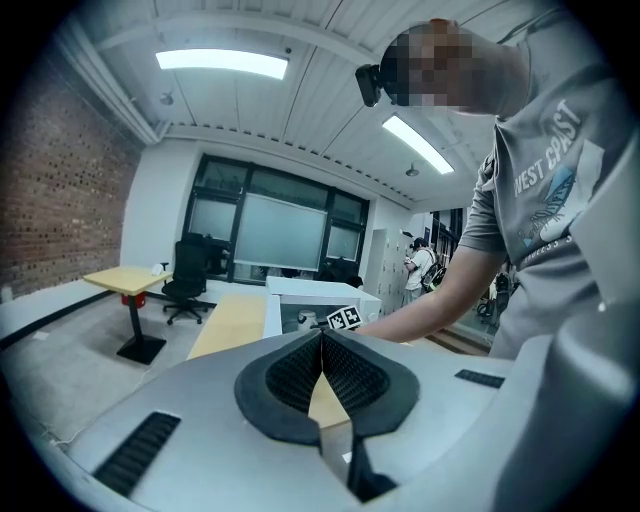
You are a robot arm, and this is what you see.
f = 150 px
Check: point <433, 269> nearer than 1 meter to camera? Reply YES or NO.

NO

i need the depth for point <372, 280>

roughly 3.06 meters

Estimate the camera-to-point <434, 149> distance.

roughly 1.31 meters

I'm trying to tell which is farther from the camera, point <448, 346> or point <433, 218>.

point <433, 218>

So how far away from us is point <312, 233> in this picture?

roughly 3.16 meters

